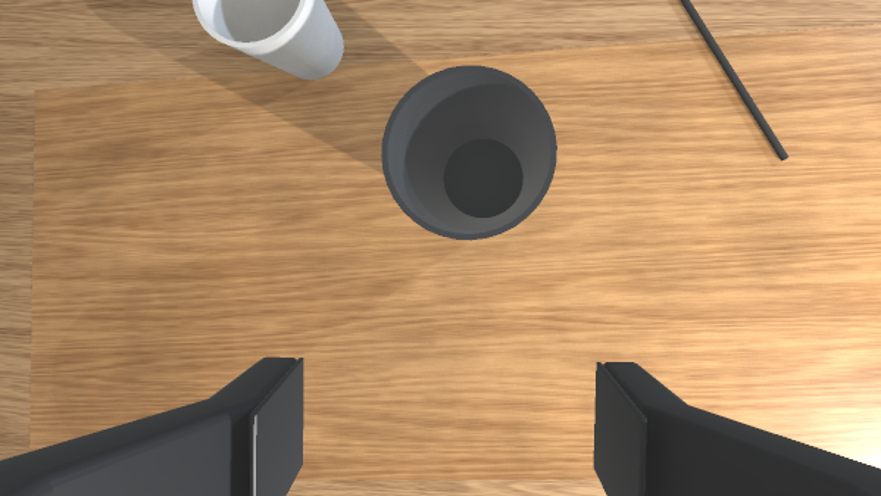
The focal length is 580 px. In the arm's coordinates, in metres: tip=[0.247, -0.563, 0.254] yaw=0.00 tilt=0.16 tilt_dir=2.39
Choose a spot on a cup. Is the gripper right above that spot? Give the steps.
Cup: at (469, 152)
Going straight down, the gripper lands at: (499, 298)
Error right in the picture: about -0.021 m
Error up in the picture: about 0.098 m
Picture right, in the arm's axes = (cos(yaw), sin(yaw)) = (cos(0.00), sin(0.00)) = (1.000, 0.000)
Picture up, in the arm's axes = (-sin(yaw), cos(yaw)) = (0.000, 1.000)
Move = error right * picture right + error up * picture up = -0.021 * (1.000, 0.000) + 0.098 * (0.000, 1.000) = (-0.021, 0.098) m
Goal = tip + move = (0.247, -0.563) + (-0.021, 0.098) = (0.226, -0.465) m
Length of the move = sqrt((-0.021)^2 + 0.098^2) = 0.100 m
Lined up (within 0.02 m)? 0.100 >= 0.02, so no
